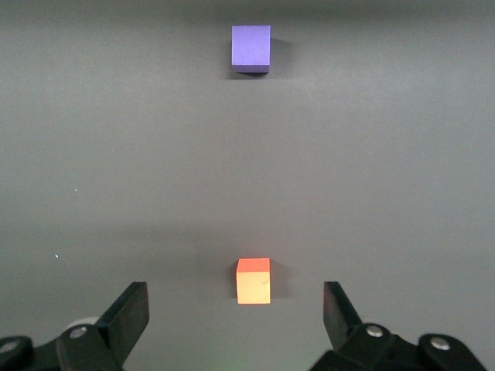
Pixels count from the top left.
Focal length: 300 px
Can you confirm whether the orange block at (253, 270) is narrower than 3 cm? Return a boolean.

false

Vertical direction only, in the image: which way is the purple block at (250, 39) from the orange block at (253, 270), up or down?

up

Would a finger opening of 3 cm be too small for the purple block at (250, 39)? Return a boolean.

true

